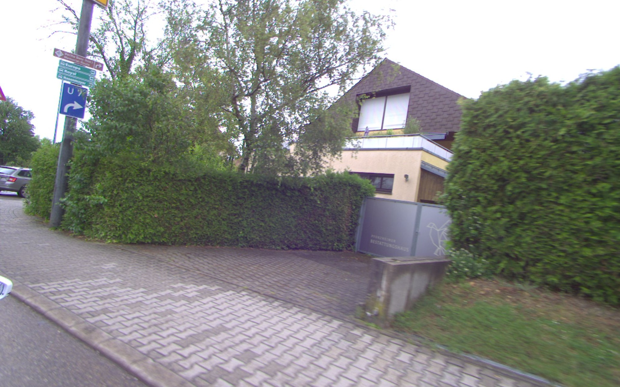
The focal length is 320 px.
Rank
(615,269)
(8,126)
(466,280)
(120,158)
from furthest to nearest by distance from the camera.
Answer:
(8,126) → (120,158) → (466,280) → (615,269)

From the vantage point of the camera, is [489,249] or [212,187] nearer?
[489,249]

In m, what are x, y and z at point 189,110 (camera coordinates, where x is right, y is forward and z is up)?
(-2.94, 7.67, 2.13)

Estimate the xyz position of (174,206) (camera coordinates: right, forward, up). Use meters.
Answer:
(-3.14, 7.33, -0.10)

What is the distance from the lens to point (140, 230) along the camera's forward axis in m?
6.97

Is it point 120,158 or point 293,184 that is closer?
point 120,158

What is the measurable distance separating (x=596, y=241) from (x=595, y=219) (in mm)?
246

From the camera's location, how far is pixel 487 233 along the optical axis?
4.62 metres

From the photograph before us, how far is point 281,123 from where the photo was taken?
833cm

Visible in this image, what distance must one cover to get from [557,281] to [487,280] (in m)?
0.80

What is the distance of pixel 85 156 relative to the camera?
7.53 meters

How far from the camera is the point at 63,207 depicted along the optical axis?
7199 millimetres

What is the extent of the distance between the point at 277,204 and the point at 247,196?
0.88 metres

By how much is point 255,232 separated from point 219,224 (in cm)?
102

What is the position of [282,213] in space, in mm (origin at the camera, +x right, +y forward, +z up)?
(-806, 8871, -299)

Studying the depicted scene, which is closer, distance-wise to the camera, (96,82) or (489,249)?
(489,249)

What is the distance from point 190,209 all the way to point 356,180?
511cm

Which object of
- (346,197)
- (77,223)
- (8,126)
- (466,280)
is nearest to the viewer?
(466,280)

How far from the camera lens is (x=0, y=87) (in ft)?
31.7

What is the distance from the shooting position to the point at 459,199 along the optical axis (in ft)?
16.3

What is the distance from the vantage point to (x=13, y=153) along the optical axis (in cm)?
4750

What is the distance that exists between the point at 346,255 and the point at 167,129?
595 cm

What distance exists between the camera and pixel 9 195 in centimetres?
1652
